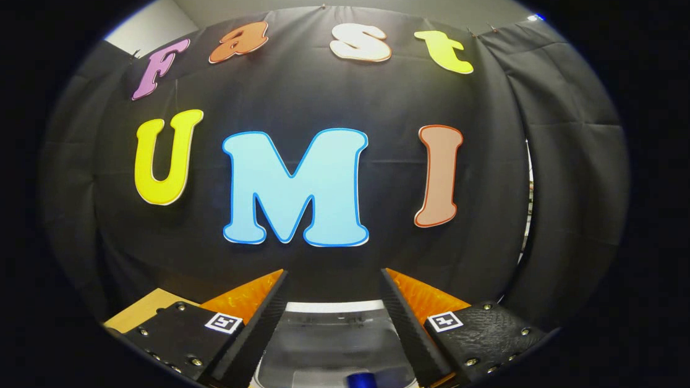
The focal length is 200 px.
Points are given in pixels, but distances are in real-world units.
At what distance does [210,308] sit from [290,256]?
0.373 m

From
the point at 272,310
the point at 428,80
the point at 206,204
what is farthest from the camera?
the point at 428,80

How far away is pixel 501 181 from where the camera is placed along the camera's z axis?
0.464 metres

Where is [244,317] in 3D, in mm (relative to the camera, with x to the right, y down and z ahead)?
(-50, 73, 71)

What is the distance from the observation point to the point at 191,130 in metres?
0.359

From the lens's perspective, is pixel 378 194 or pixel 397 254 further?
pixel 397 254

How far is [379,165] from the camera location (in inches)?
16.70

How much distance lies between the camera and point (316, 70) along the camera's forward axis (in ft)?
1.314

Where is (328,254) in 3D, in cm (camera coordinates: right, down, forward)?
(-3.7, 16.1, 43.5)

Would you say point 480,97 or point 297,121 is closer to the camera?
point 297,121

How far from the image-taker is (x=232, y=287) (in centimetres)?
42.9

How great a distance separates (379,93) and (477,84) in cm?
38.0

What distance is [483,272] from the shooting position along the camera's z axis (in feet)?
1.633

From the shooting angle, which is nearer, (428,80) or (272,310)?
(272,310)

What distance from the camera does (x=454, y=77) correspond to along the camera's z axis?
0.434 m

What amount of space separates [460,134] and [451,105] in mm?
96

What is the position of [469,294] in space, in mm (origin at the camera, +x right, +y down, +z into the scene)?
(457, 414, 514)

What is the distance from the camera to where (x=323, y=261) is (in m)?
0.437

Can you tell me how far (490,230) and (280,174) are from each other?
0.636 m

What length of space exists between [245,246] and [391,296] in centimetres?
40.8

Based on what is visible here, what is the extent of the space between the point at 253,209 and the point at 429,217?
16.84 inches

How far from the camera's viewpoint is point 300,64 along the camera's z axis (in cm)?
39.6

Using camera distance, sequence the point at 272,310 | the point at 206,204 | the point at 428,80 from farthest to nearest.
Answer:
the point at 428,80
the point at 206,204
the point at 272,310
